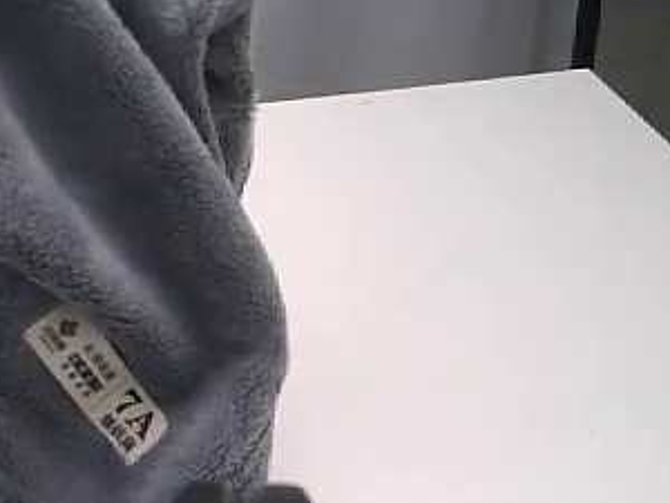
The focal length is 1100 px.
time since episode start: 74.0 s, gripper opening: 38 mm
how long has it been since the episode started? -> it's been 74.0 s since the episode started.
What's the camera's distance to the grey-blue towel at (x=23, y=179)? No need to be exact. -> Along the camera's viewing axis, the grey-blue towel at (x=23, y=179) is 29 centimetres out.
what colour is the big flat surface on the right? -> white
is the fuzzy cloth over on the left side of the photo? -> yes, the cloth fills the left side.
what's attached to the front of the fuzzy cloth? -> a small label with printing
